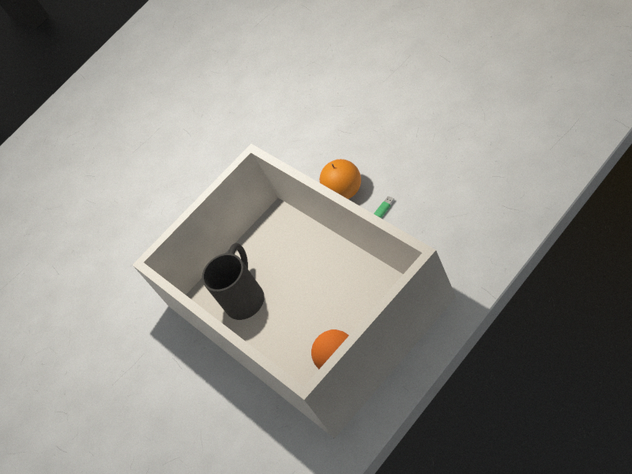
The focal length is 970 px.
What depth does the camera see the mug seen at (238, 294) at? Report lengths in feet. Tell me briefly.
=> Roughly 4.6 ft.
What's the distance to the USB stick seen at (384, 207) from the camera position? Report lengths in feet. Tell me briefly.
=> Depth: 4.9 ft.
For this image, determine the depth of pixel (123, 141). Report lengths in feet. Answer in a sentence.
=> Pixel (123, 141) sits about 5.9 ft away.
Estimate depth: pixel (566, 168). Report lengths in feet. Tell me briefly.
=> Approximately 4.7 ft.
How far from the mug seen at (238, 294) is the USB stick seen at (384, 207)? Report lengths in feet. Tell me briefly.
=> About 0.9 ft.
In terms of distance from the camera, does pixel (435, 293) exceed pixel (271, 141)? Answer yes or no.
=> No.
Let me know the depth of pixel (256, 264). Report lengths in feet. Tell me briefly.
=> 5.0 ft or so.
